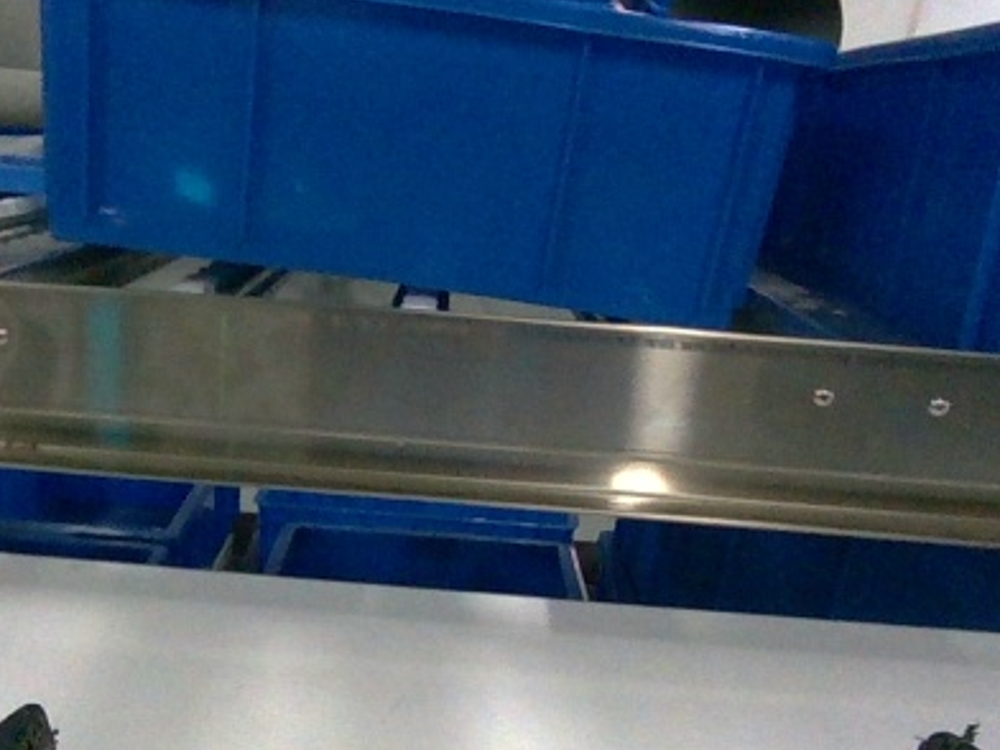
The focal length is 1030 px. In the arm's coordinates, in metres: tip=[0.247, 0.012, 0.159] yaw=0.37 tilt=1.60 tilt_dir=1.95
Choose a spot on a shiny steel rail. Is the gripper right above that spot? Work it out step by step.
Shiny steel rail: at (825, 437)
Going straight down, the gripper lands: below the picture
Error right in the picture ~ 0.198 m
Error up in the picture ~ 0.381 m
Picture right, in the arm's axes = (cos(yaw), sin(yaw)) = (cos(0.37), sin(0.37)) = (0.932, 0.362)
Picture up, in the arm's axes = (-sin(yaw), cos(yaw)) = (-0.362, 0.932)
Move = error right * picture right + error up * picture up = 0.198 * (0.932, 0.362) + 0.381 * (-0.362, 0.932) = (0.047, 0.427) m
Goal = tip + move = (0.247, 0.012) + (0.047, 0.427) = (0.294, 0.439) m
Distance to move = sqrt(0.047**2 + 0.427**2) = 0.430 m
Lined up (within 0.02 m)? 0.430 >= 0.02, so no
